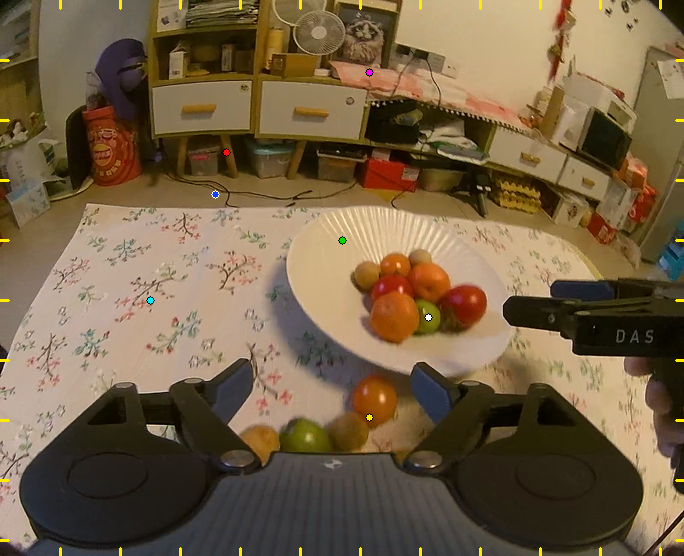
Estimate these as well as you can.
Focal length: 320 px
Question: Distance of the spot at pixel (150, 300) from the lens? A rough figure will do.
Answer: 257 mm

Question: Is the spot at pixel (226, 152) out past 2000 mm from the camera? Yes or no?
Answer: No

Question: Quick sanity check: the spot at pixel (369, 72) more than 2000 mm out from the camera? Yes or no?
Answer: No

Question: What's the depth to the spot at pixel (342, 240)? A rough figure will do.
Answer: 311 mm

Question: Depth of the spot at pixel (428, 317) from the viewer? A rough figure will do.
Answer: 247 mm

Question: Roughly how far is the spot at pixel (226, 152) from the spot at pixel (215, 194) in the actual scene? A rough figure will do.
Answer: 179 mm

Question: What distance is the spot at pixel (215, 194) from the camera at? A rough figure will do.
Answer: 1025 mm

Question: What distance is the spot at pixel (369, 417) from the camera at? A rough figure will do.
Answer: 202 mm

